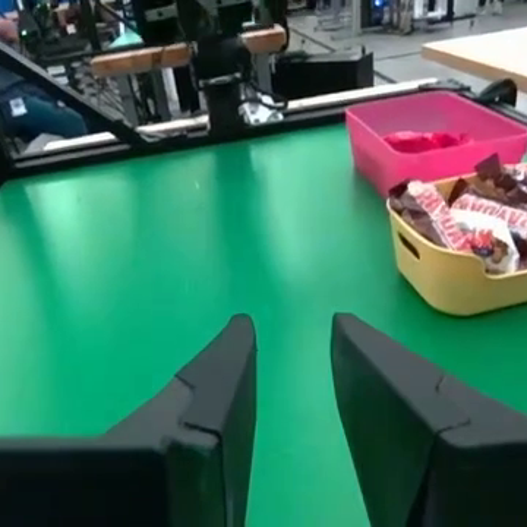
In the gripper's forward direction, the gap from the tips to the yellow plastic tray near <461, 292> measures 19 cm.
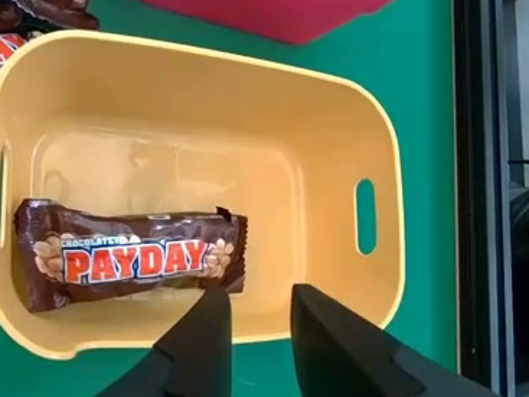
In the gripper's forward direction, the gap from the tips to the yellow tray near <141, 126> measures 12 cm.
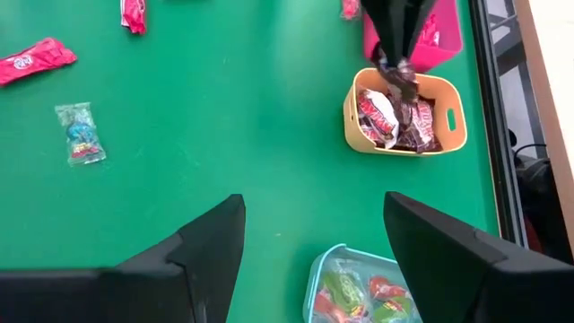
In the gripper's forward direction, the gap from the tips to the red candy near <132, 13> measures 32 cm.
